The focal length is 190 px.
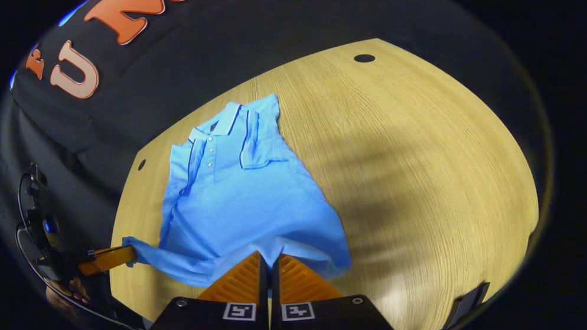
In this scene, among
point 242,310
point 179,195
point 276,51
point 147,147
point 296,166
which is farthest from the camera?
point 147,147

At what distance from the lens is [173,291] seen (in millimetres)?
203

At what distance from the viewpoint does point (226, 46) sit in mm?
396

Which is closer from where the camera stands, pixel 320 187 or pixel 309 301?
pixel 309 301

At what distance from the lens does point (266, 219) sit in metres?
0.241

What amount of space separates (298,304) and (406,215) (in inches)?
6.63

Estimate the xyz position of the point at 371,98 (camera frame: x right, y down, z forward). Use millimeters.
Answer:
(142, -134, 300)

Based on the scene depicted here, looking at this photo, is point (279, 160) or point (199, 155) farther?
point (199, 155)

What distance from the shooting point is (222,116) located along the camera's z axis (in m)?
0.447

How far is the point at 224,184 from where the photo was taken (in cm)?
30.6

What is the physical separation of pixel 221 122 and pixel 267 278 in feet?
1.366

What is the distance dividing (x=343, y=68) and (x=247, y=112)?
261mm

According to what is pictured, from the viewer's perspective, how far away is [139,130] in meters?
0.565

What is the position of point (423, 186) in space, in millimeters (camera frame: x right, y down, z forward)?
(156, 26, 186)

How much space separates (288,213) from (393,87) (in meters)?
0.312

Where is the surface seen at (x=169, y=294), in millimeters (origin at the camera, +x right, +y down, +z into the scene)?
(-206, 259, 201)

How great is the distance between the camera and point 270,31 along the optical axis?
1.263 feet

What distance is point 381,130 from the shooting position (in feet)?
0.838

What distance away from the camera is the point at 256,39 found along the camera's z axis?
40.2 centimetres

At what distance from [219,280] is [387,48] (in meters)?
0.622

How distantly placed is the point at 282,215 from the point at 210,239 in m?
0.127

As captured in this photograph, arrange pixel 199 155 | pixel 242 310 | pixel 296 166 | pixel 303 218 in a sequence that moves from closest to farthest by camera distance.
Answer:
pixel 242 310 < pixel 303 218 < pixel 296 166 < pixel 199 155
